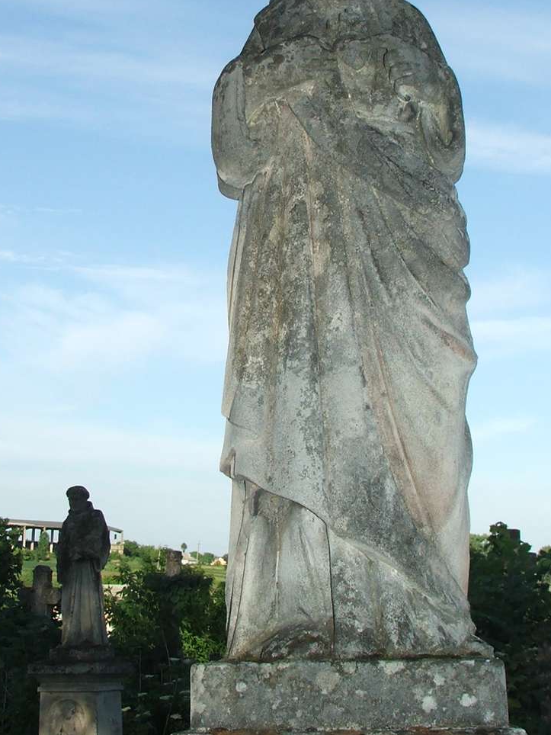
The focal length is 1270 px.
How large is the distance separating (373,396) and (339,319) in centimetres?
29

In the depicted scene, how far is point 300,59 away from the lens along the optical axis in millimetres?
4681

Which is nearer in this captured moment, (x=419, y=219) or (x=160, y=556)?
(x=419, y=219)

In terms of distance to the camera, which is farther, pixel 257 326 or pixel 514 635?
pixel 514 635

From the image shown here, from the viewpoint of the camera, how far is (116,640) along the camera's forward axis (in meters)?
18.4

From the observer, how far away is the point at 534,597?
13.1m

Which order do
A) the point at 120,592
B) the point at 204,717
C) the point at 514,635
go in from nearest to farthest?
1. the point at 204,717
2. the point at 514,635
3. the point at 120,592

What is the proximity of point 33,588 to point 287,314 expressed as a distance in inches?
583

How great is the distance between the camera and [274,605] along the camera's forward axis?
435cm

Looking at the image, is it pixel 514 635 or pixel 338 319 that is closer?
pixel 338 319

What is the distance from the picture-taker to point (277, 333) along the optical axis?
14.8 ft

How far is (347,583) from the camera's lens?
4276 millimetres

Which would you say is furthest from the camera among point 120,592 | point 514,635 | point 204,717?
point 120,592

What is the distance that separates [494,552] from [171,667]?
494 cm

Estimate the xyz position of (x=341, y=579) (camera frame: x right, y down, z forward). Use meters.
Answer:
(0.22, 0.71, 4.28)

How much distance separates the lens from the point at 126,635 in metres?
18.6

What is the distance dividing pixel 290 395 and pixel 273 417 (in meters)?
0.10

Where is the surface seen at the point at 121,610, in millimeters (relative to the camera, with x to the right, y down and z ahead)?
(-2272, 3587, 19207)

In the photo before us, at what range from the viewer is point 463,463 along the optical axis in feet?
14.7

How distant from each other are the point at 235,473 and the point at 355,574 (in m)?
0.55

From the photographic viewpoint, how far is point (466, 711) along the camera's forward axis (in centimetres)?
404

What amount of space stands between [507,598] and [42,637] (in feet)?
20.7

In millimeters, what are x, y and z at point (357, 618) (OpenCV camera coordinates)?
(270, 826, 4237)
